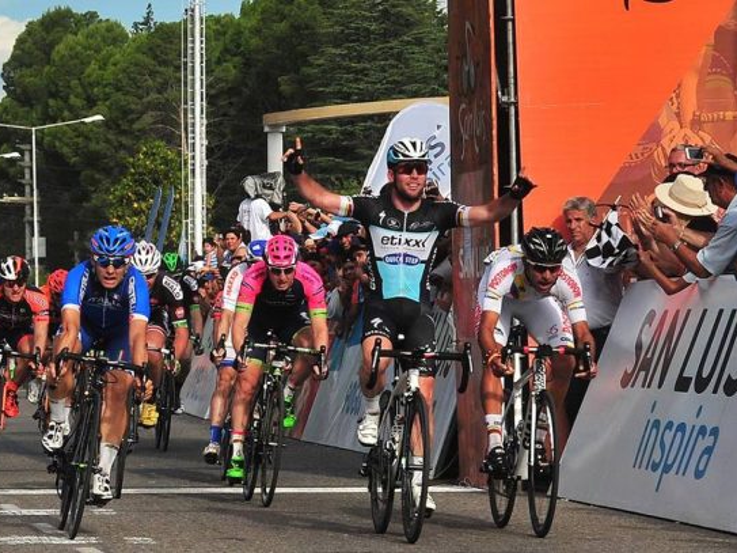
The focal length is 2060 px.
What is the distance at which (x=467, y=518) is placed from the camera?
41.5 ft

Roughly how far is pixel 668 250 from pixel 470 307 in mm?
1838

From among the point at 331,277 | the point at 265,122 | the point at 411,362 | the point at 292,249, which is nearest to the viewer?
the point at 411,362

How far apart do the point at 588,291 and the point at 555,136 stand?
4.45 ft

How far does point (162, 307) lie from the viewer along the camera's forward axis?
1922 centimetres

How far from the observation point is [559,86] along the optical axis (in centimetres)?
1543

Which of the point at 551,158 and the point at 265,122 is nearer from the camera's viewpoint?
the point at 551,158

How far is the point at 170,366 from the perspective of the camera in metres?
20.1

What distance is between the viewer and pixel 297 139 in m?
12.7

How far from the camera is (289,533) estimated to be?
11786 mm

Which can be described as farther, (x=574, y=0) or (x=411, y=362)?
(x=574, y=0)

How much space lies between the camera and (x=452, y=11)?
15.7m

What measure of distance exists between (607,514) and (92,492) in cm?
318

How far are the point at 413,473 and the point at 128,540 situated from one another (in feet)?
5.31

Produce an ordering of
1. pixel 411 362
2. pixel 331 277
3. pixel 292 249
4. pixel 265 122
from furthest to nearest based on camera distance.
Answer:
1. pixel 265 122
2. pixel 331 277
3. pixel 292 249
4. pixel 411 362

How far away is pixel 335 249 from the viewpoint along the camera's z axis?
63.8 feet

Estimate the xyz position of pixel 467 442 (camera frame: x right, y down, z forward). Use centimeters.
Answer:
(72, 121, 1501)

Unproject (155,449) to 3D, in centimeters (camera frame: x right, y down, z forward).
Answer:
(-206, 167, 1989)

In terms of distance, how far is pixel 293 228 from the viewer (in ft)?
78.2

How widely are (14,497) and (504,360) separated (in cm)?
409

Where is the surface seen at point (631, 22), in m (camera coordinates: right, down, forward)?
(2.01, -1.94, 15.76)

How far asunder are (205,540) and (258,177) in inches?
612

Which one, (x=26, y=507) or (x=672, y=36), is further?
(x=672, y=36)
